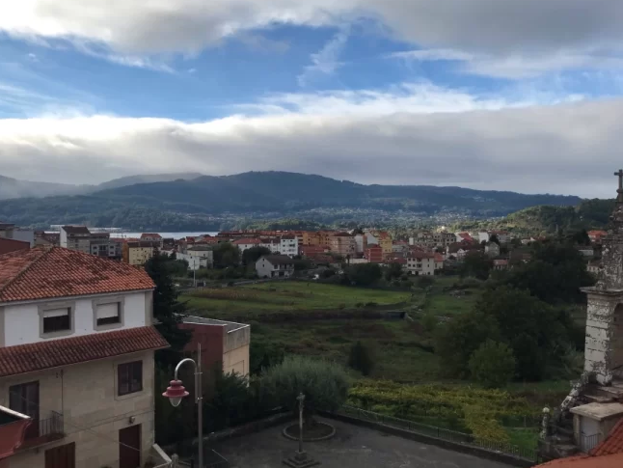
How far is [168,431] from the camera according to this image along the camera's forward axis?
73.2 ft

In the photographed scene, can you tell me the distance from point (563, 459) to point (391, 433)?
540 inches

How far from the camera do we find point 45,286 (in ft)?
55.5

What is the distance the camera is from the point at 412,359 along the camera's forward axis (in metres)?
56.7

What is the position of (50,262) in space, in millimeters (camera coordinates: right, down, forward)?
(-8418, 946, 18225)

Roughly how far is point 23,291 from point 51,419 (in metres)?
3.77

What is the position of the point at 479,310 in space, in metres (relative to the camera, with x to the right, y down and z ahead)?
(16.18, 7.35, 53.34)

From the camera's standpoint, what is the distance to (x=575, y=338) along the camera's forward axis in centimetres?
5908

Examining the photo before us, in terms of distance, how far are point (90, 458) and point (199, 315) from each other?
50538 mm

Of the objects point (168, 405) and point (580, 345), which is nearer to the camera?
point (168, 405)

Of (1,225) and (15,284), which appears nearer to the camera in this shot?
(15,284)

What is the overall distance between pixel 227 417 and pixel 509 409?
17.2 m

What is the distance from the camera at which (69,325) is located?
17.2 metres

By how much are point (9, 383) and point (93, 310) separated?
319 centimetres

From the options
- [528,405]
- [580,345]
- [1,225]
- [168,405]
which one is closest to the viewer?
[168,405]

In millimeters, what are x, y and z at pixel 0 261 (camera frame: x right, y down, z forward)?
(-10410, 949, 18935)

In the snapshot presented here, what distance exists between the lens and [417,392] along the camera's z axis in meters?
34.8

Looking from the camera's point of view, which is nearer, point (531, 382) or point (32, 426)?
point (32, 426)

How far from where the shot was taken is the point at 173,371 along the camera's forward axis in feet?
87.2

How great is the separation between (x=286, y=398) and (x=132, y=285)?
1007cm

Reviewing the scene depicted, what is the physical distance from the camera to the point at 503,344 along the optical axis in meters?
44.6

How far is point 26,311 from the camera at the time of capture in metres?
16.2

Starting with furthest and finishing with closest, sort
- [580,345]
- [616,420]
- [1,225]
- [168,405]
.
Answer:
[580,345] > [1,225] > [168,405] > [616,420]
